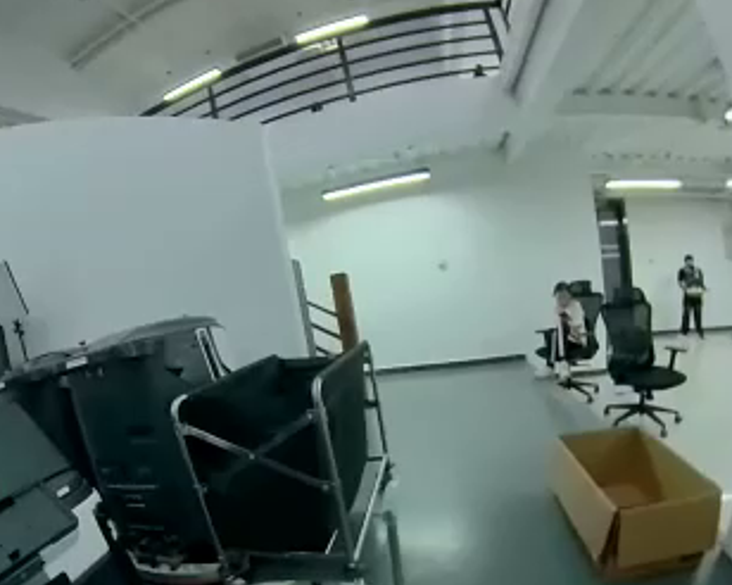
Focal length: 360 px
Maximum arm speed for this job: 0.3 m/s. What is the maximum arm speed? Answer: 0.3 m/s
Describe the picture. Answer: A bright indoor space with white walls and a grey floor holds a metal-framed cart-like holder with dark sides, dark bins, an open brown box, office chairs and two people in the background.
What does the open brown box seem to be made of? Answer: It seems to be made of cardboard.
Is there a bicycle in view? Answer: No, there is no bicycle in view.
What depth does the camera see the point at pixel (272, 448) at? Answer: Measured from the camera, the point at pixel (272, 448) is 90cm away.
